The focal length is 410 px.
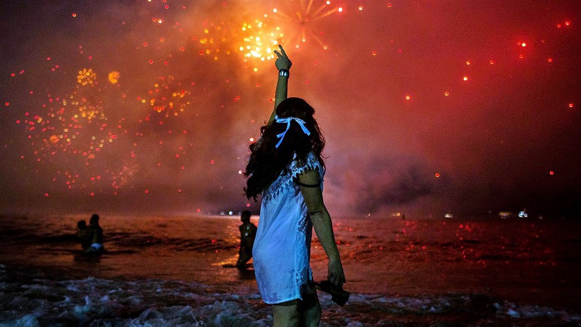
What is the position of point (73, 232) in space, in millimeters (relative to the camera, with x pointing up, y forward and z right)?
(-5161, 30812, -16266)

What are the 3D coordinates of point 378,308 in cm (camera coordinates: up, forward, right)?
(-246, 697, 150)

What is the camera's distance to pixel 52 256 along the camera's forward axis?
14477 millimetres

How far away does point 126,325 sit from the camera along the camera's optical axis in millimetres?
5082

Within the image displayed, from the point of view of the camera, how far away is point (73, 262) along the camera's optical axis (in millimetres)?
12422

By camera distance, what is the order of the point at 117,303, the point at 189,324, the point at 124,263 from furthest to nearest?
the point at 124,263 > the point at 117,303 > the point at 189,324

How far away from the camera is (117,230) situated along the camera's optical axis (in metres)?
35.8

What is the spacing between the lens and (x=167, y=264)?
13.5m

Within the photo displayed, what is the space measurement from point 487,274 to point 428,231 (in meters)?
40.1

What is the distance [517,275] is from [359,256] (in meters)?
7.01

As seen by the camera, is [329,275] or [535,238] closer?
[329,275]

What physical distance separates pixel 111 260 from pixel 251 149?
1317cm

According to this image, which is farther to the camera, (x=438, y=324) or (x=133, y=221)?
(x=133, y=221)

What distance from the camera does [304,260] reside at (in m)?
2.44

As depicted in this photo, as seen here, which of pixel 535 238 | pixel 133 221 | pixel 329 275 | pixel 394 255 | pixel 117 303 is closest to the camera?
pixel 329 275

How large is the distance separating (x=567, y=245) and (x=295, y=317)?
34.8 metres

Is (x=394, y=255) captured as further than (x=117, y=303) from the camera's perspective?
Yes

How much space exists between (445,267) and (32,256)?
14542 mm

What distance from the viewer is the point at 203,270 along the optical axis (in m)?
12.1

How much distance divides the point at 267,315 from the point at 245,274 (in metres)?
5.26

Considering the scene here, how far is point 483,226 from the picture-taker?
79.8 metres

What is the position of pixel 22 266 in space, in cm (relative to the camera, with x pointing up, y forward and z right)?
(-274, 1097, -715)

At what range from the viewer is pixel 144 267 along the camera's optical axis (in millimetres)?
12445
